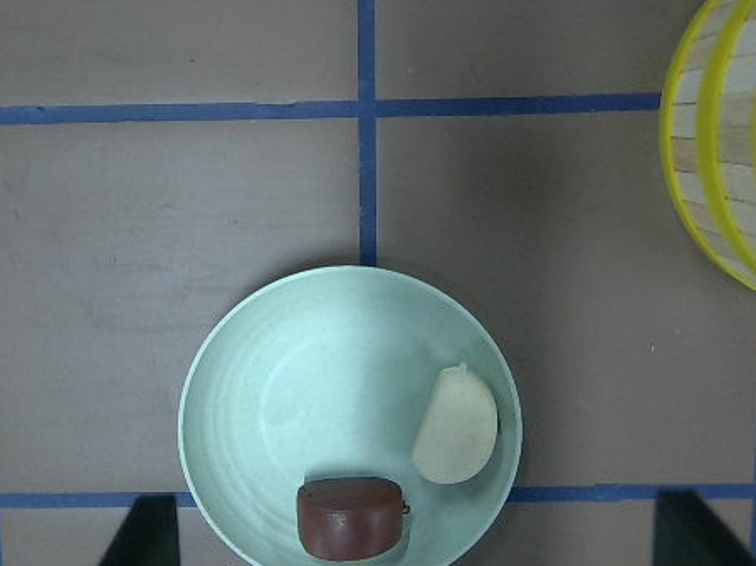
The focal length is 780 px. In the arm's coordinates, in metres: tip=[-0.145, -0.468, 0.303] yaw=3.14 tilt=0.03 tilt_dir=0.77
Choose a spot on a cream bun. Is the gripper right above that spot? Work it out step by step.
Cream bun: at (456, 427)
Spot straight below the gripper: (385, 270)
Offset right in the image ≈ 0.038 m
Offset up in the image ≈ -0.087 m
Image right, in the arm's axes = (cos(yaw), sin(yaw)) = (cos(3.14), sin(3.14)) = (-1.000, 0.002)
Image up, in the arm's axes = (-sin(yaw), cos(yaw)) = (-0.002, -1.000)
Move = offset right × image right + offset up × image up = 0.038 × (-1.000, 0.002) + (-0.087) × (-0.002, -1.000) = (-0.038, 0.087) m
Goal = tip + move = (-0.145, -0.468) + (-0.038, 0.087) = (-0.183, -0.381) m
Length of the move = √((-0.038)² + 0.087²) = 0.095 m
Lined up (within 0.02 m)? 0.095 ≥ 0.02, so no
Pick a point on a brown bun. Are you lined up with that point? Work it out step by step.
Brown bun: at (350, 519)
Spot straight below the gripper: (385, 270)
Offset right in the image ≈ -0.022 m
Offset up in the image ≈ -0.140 m
Image right, in the arm's axes = (cos(yaw), sin(yaw)) = (cos(3.14), sin(3.14)) = (-1.000, 0.002)
Image up, in the arm's axes = (-sin(yaw), cos(yaw)) = (-0.002, -1.000)
Move = offset right × image right + offset up × image up = -0.022 × (-1.000, 0.002) + (-0.140) × (-0.002, -1.000) = (0.022, 0.140) m
Goal = tip + move = (-0.145, -0.468) + (0.022, 0.140) = (-0.123, -0.328) m
Length of the move = √(0.022² + 0.140²) = 0.142 m
Lined up (within 0.02 m)? 0.142 ≥ 0.02, so no
